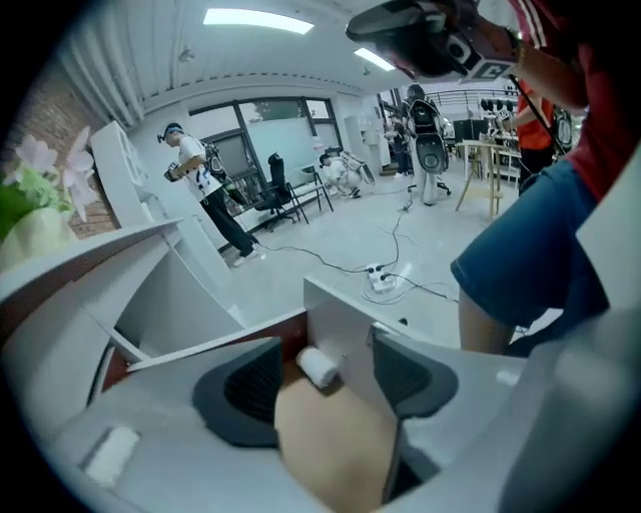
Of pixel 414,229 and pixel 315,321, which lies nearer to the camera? Pixel 315,321.
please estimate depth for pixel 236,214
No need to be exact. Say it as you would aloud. Two hundred fifty-one centimetres.
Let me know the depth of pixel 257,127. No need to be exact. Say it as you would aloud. Two hundred twenty-two centimetres.
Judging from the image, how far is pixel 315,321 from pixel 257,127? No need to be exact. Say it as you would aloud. Three hundred fifty-five centimetres.
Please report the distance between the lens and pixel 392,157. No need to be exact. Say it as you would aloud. Three hundred ninety centimetres.
